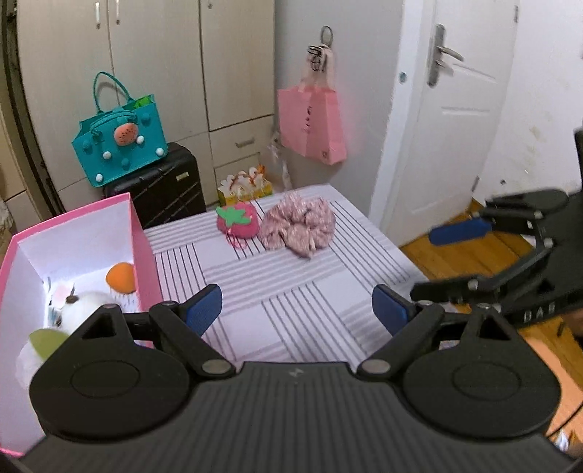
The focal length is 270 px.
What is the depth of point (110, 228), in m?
0.299
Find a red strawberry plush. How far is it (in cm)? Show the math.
Pixel: (239, 217)
Edges: (216, 221), (259, 219)
Span in the image = √((259 − 216)² + (221 − 219)²) = 43 px
Physical span ≈ 6.4 cm
Depth = focal length × physical span / span in the image = 270 × 6.4 / 43 = 40.2 cm
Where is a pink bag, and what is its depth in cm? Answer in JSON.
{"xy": [310, 125], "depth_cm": 95.4}
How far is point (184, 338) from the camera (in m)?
0.072
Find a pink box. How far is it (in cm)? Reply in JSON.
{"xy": [86, 240], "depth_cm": 28.7}
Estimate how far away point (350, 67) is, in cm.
77.6
